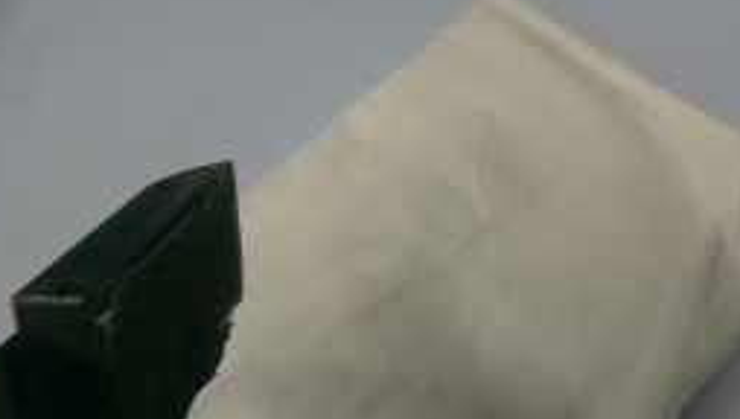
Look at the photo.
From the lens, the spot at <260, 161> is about 233 millimetres away.
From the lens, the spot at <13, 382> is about 66 millimetres away.
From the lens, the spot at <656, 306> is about 176 millimetres away.
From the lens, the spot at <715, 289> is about 174 millimetres away.
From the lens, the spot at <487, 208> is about 204 millimetres away.
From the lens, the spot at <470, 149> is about 217 millimetres away.
